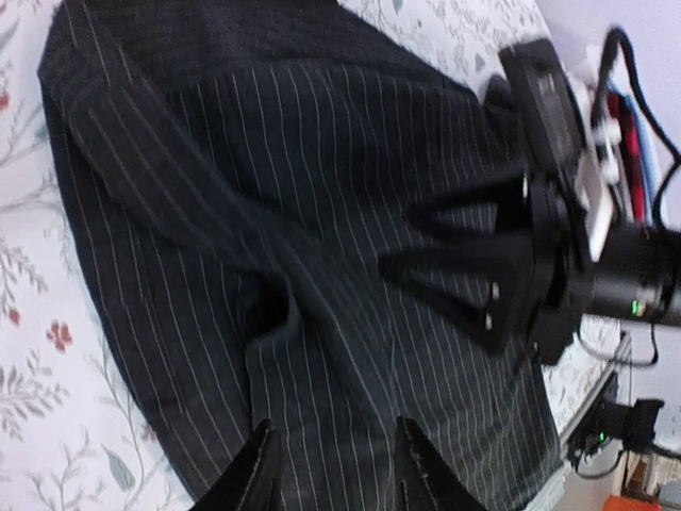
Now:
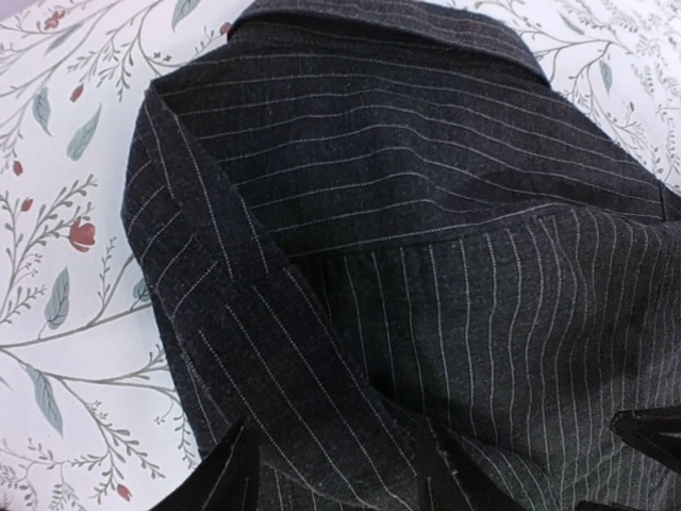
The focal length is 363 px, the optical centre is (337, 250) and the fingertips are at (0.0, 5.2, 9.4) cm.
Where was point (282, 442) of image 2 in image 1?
[137, 182]
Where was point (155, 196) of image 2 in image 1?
[63, 44]
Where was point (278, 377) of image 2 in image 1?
[136, 140]
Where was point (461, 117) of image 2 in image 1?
[264, 14]
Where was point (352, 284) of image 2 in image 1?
[185, 111]
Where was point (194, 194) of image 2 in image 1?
[86, 33]
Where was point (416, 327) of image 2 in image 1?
[228, 132]
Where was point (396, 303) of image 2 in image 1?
[214, 118]
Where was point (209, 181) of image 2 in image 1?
[97, 29]
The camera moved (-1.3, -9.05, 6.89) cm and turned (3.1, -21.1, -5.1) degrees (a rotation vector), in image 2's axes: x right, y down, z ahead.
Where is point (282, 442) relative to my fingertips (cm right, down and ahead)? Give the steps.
Match in image 1: (137, 182)
Lens distortion: too large to triangulate
Estimated depth ≈ 10.5 cm
Right of the camera ≈ -1.8 cm
Down from the camera ≈ 6.2 cm
Offset = (right, down, depth) − fingertips = (-1.8, 6.2, 10.5) − (0.0, 5.2, 9.4) = (-1.8, 1.0, 1.1) cm
Between the fingers? maybe
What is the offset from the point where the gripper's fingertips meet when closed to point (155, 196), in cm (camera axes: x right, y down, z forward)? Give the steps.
Match in image 1: (63, 44)
Lens distortion: too large to triangulate
Estimated depth ≈ 11.1 cm
Right of the camera ≈ -6.1 cm
Down from the camera ≈ -1.8 cm
Offset = (right, down, depth) − fingertips = (-6.1, -1.8, 11.1) − (0.0, 5.2, 9.4) = (-6.1, -7.0, 1.7) cm
Between the fingers? no
